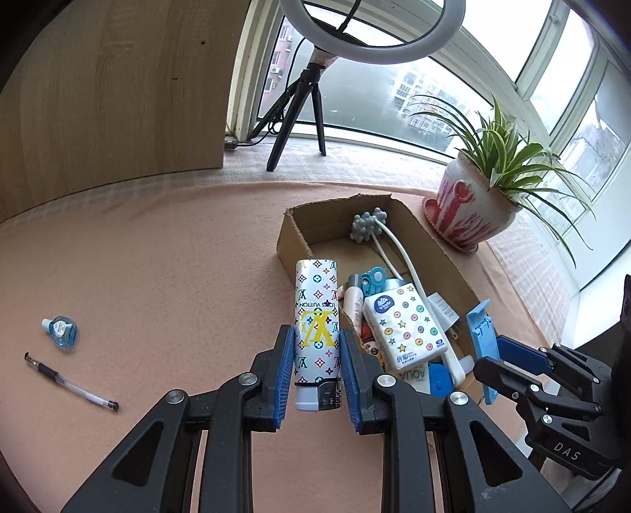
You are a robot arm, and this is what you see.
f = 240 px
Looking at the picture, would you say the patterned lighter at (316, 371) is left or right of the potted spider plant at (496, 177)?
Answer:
left
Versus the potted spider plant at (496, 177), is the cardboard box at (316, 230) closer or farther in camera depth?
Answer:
farther
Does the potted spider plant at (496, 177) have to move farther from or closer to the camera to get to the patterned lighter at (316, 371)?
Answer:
closer
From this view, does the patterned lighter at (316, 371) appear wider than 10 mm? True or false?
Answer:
true
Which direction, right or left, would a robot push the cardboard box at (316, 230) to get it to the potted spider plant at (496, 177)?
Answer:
right
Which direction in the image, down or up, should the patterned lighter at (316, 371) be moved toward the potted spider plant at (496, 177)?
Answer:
up
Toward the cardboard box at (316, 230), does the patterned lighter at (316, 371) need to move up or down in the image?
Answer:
up
